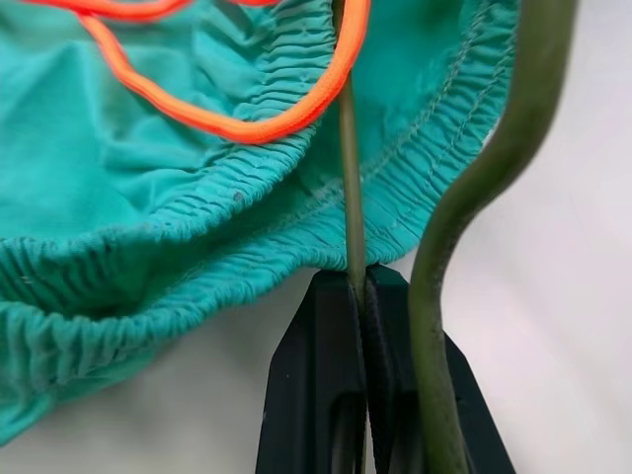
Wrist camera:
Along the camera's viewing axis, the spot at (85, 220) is 8.5 cm out.
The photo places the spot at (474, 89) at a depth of 9.8 cm.
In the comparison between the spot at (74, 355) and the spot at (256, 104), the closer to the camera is the spot at (74, 355).
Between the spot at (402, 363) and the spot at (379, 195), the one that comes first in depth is the spot at (402, 363).
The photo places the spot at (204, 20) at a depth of 9.7 cm.
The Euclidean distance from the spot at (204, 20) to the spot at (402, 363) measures 9.3 cm.
